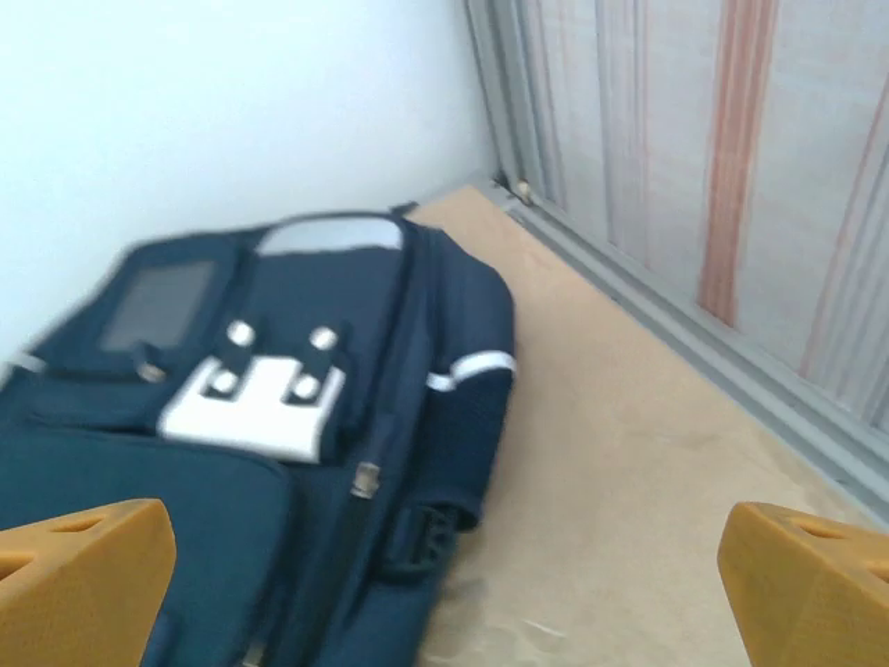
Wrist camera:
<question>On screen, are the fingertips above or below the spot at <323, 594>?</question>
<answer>above</answer>
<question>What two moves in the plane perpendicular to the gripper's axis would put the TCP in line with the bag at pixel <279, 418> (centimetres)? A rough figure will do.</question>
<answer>left by 9 centimetres, then down by 10 centimetres</answer>
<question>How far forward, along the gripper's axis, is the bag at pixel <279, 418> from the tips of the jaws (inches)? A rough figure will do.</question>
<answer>7 inches</answer>
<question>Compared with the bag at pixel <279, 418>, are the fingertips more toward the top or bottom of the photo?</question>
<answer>bottom</answer>
